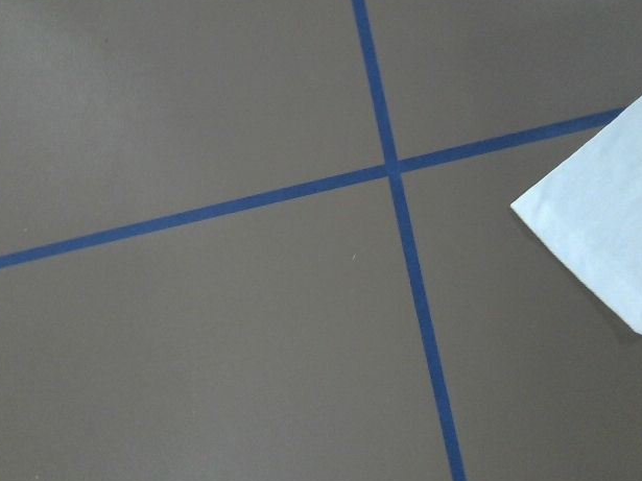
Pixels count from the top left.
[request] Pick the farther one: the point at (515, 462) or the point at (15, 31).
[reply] My answer is the point at (15, 31).
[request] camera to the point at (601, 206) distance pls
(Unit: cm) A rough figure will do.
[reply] About 35 cm.
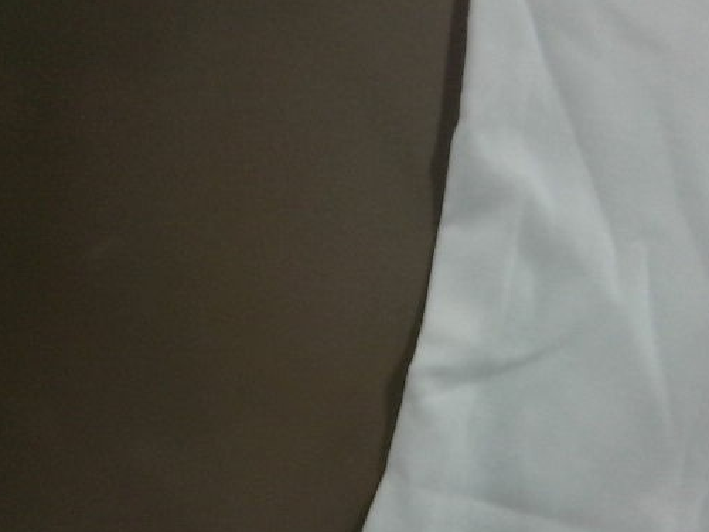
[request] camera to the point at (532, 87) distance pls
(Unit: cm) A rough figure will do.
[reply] About 16 cm.
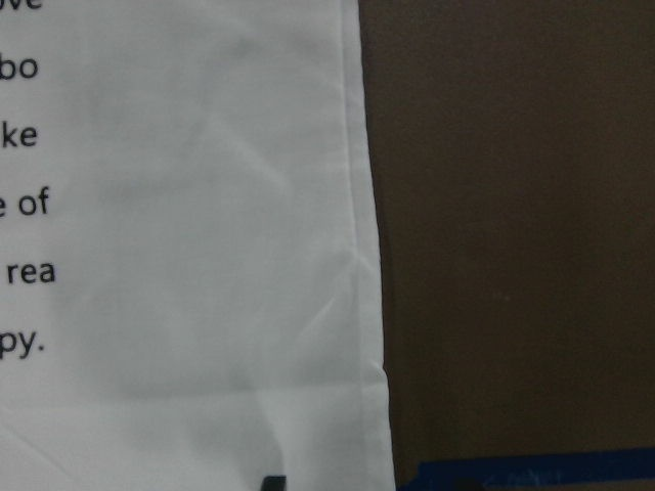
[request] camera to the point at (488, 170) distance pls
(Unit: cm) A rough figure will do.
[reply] About 15 cm.
